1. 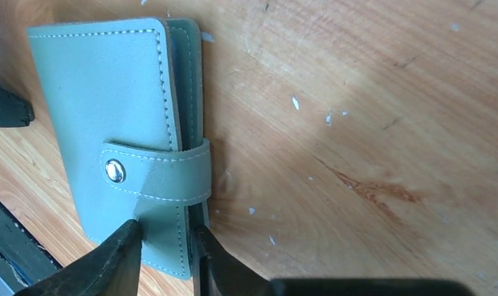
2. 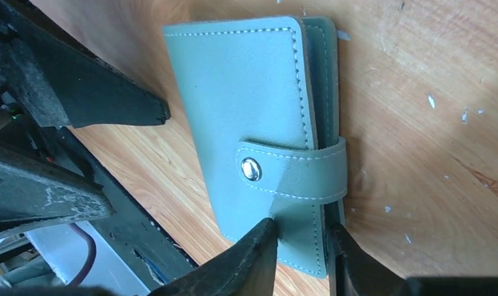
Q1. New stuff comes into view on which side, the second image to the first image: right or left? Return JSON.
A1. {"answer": "right"}

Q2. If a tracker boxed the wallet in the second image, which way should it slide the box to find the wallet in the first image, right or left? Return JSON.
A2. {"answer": "left"}

